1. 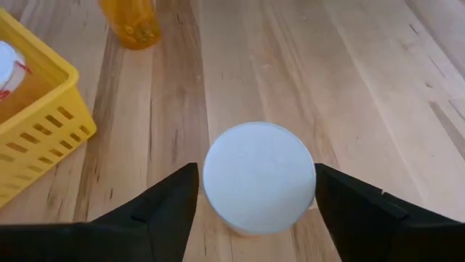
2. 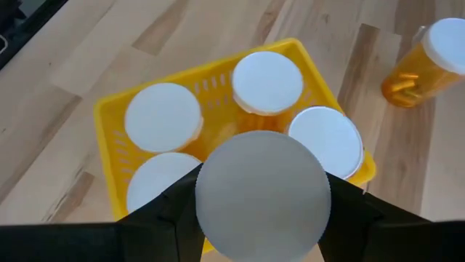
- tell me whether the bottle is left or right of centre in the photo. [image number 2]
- right
